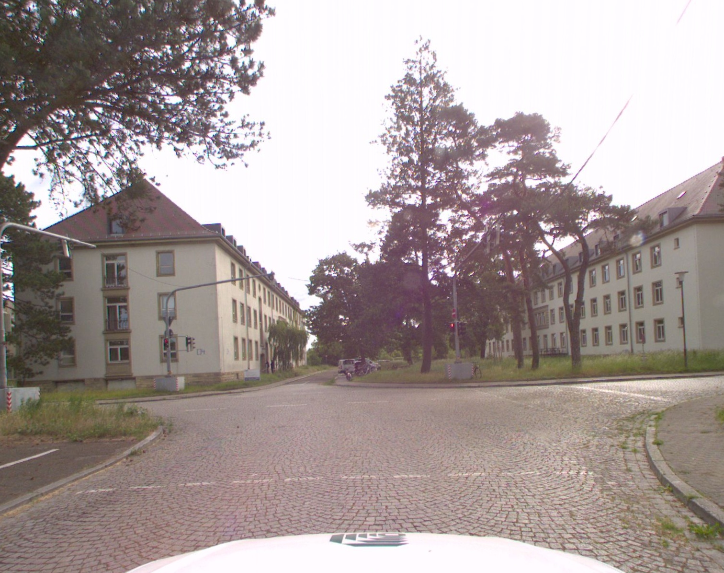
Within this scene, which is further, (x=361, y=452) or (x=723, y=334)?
(x=723, y=334)

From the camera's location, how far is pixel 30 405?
1318cm

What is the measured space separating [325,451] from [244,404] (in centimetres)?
1116

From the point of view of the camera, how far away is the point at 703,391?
1570 cm

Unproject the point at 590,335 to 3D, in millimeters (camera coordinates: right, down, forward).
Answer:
(28061, 6055, 56893)

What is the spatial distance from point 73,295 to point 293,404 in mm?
30453

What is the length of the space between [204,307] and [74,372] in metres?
11.9

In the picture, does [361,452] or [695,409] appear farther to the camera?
[695,409]

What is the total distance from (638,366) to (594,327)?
32854 mm

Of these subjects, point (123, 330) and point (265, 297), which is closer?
point (123, 330)

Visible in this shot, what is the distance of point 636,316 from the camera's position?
4773cm

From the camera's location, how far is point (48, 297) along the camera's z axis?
34.0 meters

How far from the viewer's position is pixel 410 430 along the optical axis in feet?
31.0

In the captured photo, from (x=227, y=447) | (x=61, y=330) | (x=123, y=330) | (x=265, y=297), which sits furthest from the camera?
(x=265, y=297)

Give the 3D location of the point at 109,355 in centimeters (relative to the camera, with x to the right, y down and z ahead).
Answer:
(-2080, 562, 3771)

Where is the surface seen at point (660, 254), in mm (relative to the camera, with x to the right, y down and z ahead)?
(28000, -2780, 44703)

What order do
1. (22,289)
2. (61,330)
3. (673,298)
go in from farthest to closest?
(673,298) → (61,330) → (22,289)

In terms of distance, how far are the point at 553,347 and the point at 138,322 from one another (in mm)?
55139

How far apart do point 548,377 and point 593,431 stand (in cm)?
1700

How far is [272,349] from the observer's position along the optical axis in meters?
61.2

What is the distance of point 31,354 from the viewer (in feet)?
103

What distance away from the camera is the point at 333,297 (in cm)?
4650

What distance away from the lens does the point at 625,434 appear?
858 centimetres
